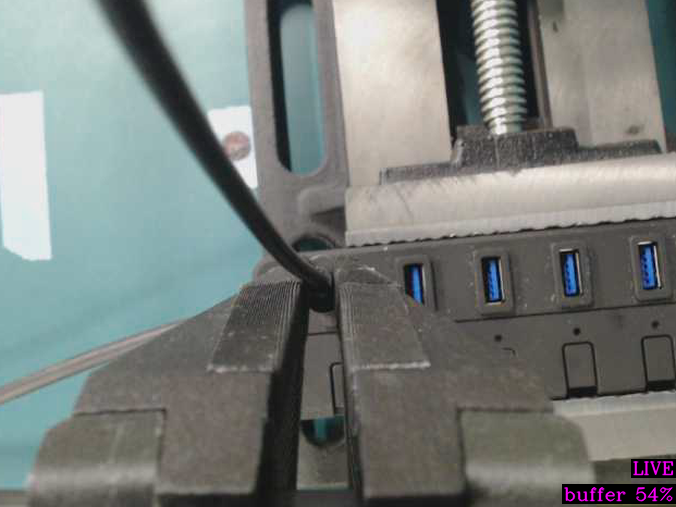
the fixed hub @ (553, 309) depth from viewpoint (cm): 17.5
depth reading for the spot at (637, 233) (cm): 17.6
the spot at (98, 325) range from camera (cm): 24.4
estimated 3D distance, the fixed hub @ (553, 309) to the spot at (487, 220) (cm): 2.8
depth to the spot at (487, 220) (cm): 18.4
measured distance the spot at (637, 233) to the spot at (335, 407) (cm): 8.7
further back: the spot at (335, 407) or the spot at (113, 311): spot at (113, 311)
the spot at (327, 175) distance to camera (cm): 21.6
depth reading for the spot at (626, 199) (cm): 17.8
